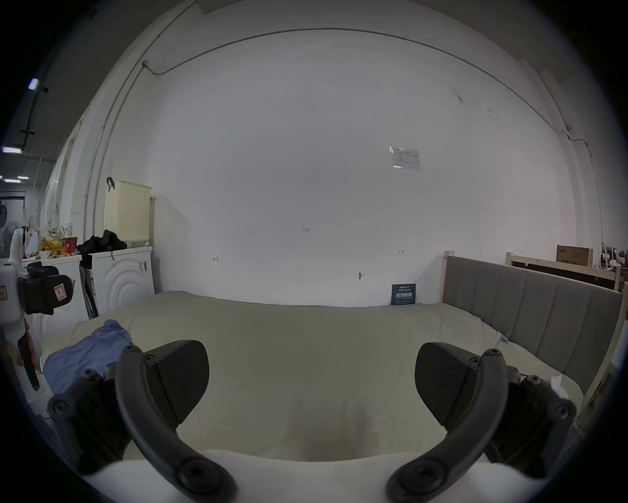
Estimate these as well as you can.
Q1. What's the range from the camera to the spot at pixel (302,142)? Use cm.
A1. 109.7cm.

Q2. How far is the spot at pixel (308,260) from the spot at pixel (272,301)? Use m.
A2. 0.366m.

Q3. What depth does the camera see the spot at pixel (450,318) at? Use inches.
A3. 29.4in.

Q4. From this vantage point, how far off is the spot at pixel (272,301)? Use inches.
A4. 46.4in.

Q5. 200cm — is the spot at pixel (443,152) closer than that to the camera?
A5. Yes.

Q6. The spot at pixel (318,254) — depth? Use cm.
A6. 114.4cm.

